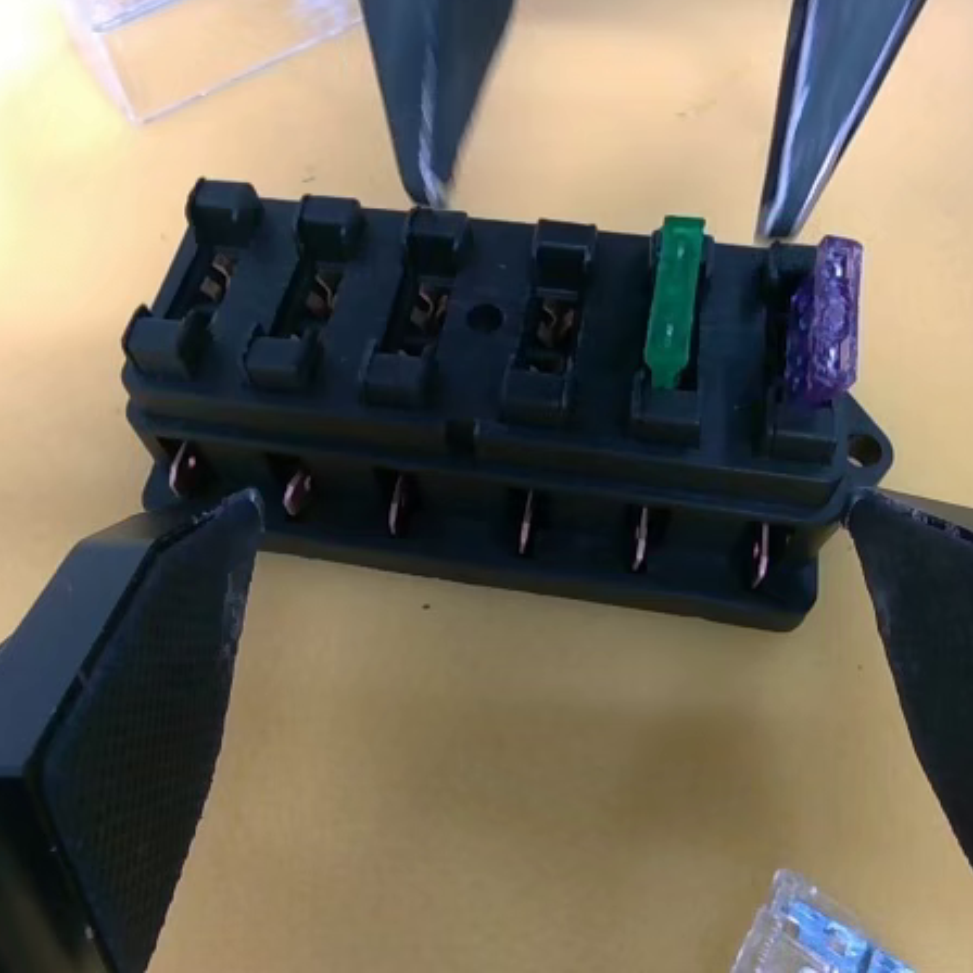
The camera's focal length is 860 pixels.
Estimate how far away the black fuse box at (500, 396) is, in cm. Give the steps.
Real size ≈ 10.3 cm
Edges: (123, 343), (889, 452)
Apparent size = √((889 - 123)² + (452 - 343)²) = 774 px
Distance = focal length · real size / apparent size = 860 · 10.3 / 774 = 11.4 cm
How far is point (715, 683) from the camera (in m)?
0.117
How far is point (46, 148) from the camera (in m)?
0.176
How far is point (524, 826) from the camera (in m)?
0.108
